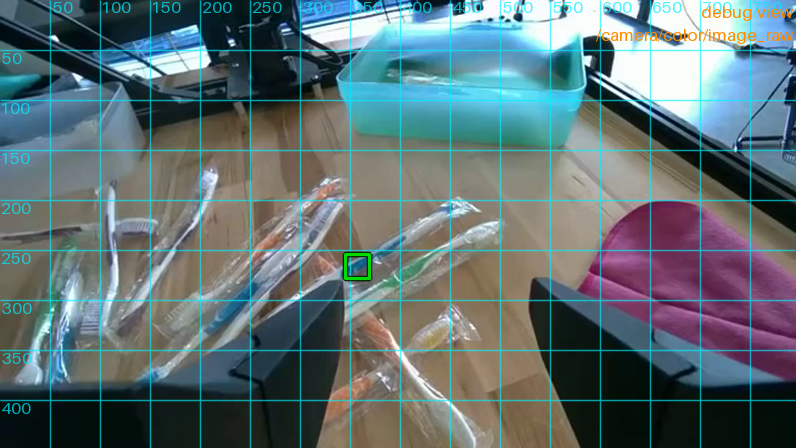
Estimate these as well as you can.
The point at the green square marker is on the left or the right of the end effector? In the photo, the point at the green square marker is found to the left of the gripper.
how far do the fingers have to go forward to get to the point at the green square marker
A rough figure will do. In the gripper's forward direction, the gap from the tips to the point at the green square marker measures 19 cm.
